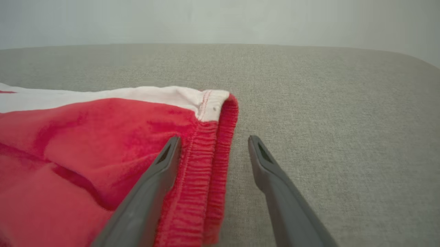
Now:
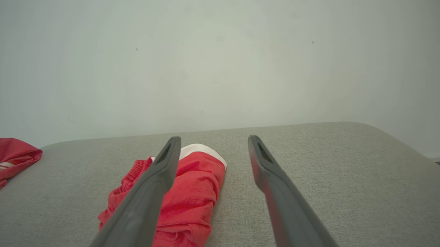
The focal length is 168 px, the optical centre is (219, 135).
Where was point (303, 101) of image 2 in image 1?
[342, 14]
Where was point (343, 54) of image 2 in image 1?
out of view
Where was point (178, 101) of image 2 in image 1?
out of view
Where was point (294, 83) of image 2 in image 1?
out of view
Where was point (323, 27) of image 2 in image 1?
out of view
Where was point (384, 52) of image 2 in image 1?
out of view
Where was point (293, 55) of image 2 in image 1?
out of view
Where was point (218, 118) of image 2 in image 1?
[213, 28]
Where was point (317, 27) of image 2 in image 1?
out of view
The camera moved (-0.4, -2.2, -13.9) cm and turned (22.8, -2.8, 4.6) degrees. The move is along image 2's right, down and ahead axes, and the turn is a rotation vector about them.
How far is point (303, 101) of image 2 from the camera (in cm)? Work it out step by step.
In image 1: (342, 14)
Lens distortion: too large to triangulate
Depth ~ 59.1 cm
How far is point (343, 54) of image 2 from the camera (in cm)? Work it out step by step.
In image 1: out of view, so can't triangulate
Depth ~ 51.6 cm
